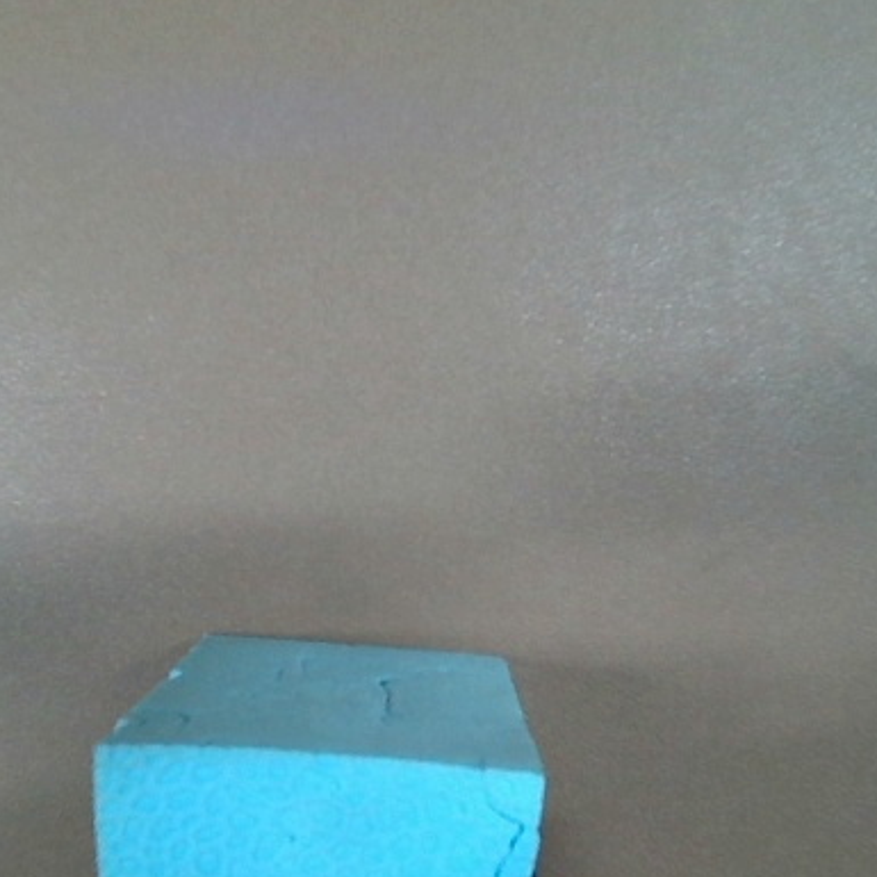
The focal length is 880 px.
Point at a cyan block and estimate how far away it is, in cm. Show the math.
Pixel: (320, 809)
Opposite edges: (99, 854), (536, 854)
Size in the image = 536 - 99 = 437 px
True size ≈ 5.8 cm
Depth = focal length × true size / size in the image = 880 × 5.8 / 437 = 11.7 cm
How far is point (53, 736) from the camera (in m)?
0.18
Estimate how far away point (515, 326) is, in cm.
16.4
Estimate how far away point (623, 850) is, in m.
0.17
